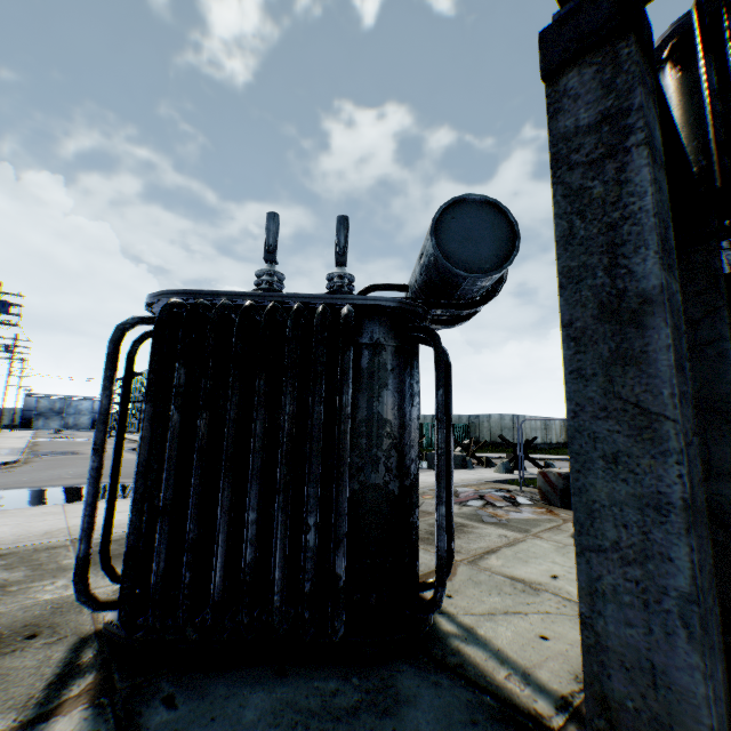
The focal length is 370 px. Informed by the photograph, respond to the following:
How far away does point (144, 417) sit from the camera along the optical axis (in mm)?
2639

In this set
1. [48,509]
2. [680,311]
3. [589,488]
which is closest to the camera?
[589,488]

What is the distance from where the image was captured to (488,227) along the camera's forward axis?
3277 millimetres

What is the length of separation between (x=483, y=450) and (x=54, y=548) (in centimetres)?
3206

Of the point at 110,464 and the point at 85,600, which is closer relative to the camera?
the point at 85,600

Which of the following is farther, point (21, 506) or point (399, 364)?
point (21, 506)

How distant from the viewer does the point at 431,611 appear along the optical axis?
2.98m

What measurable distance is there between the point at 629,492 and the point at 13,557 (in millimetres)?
6809

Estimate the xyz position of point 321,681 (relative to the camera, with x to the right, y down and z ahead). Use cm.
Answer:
(-31, 225, 260)

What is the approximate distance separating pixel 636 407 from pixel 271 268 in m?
3.29

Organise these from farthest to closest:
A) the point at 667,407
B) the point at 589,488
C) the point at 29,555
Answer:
1. the point at 29,555
2. the point at 589,488
3. the point at 667,407

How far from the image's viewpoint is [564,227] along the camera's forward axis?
1386 millimetres

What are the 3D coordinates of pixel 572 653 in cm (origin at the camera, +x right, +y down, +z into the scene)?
(170, 237, 300)

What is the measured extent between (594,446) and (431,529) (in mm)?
6038

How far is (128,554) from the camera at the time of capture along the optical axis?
2480 millimetres

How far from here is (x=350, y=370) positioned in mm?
2770

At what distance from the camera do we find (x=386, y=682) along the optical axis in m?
2.61

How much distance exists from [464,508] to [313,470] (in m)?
6.85

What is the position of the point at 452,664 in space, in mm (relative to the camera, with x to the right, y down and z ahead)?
(676, 2311, 2828)

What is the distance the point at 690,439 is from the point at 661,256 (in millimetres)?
595

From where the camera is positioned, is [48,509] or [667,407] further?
[48,509]

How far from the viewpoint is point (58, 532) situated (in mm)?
5816

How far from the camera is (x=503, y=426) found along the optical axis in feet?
118
